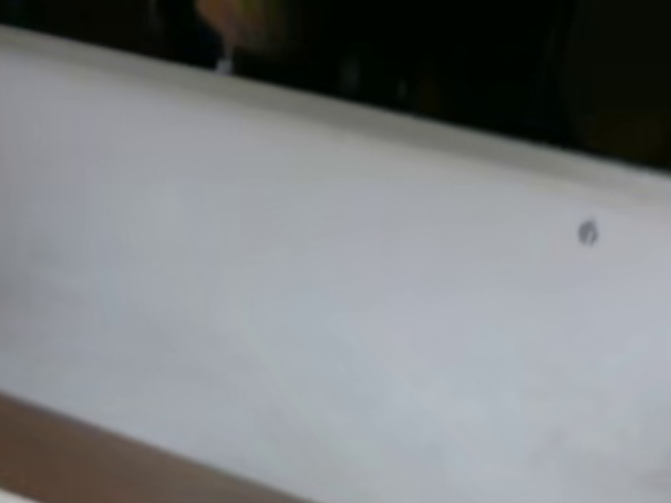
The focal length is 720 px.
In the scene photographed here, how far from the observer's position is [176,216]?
2.372 ft

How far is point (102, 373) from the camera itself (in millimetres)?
771

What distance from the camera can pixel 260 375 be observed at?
71.9cm

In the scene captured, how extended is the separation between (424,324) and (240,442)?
233mm

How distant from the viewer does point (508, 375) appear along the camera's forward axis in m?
0.644

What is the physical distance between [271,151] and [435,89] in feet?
0.530

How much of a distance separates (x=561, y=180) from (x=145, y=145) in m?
0.398

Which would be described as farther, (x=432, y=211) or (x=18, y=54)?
(x=18, y=54)

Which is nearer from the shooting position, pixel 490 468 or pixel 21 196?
pixel 490 468

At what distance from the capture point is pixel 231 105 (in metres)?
0.690

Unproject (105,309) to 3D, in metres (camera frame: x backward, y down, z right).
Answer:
(-0.760, 0.061, -0.238)

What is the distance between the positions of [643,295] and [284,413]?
1.173 feet

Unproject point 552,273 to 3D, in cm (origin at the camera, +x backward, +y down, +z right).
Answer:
(-62.1, 2.0, 19.1)

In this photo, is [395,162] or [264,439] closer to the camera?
[395,162]

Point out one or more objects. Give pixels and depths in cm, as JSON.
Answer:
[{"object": "white wall", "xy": [406, 280], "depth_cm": 66.2}]

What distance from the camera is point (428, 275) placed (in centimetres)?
65.5

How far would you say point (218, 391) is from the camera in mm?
735

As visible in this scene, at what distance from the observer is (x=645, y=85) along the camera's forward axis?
1.977 ft
